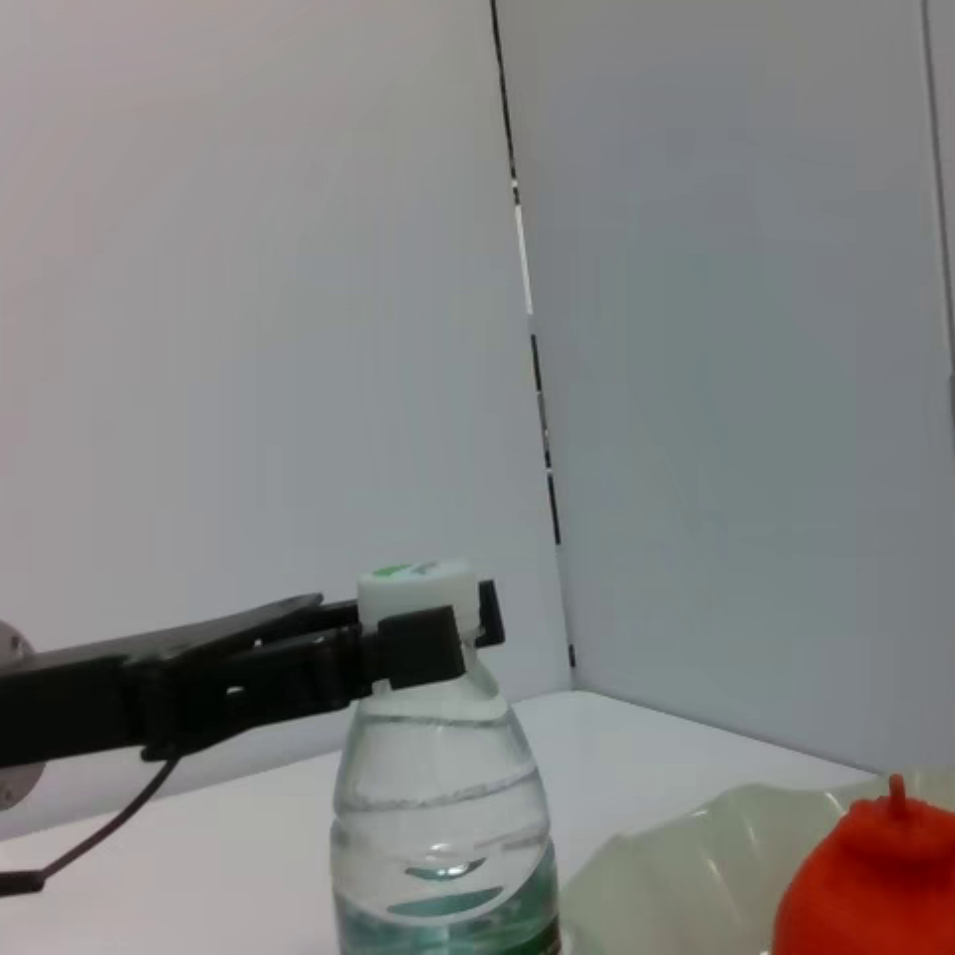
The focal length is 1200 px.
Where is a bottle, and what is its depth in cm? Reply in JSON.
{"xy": [444, 838], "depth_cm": 31.3}
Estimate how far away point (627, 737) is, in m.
0.782
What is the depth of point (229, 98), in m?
0.796
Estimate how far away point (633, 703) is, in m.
0.863
